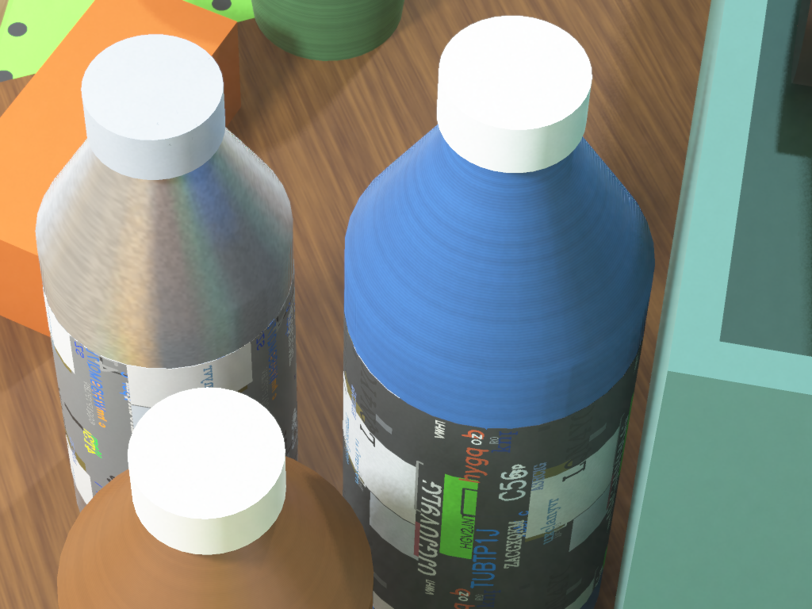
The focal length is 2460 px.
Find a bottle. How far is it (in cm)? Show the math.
Location: (493, 336)
Endpoints: (344, 311), (646, 313)
Apparent size = sqrt((646 - 344)^2 + (313 - 311)^2) = 302 px
Real size ≈ 6.5 cm
Distance = focal length * real size / apparent size = 2460 * 6.5 / 302 = 52.9 cm
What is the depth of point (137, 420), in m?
0.57
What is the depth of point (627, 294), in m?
0.52
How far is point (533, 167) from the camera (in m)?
0.48
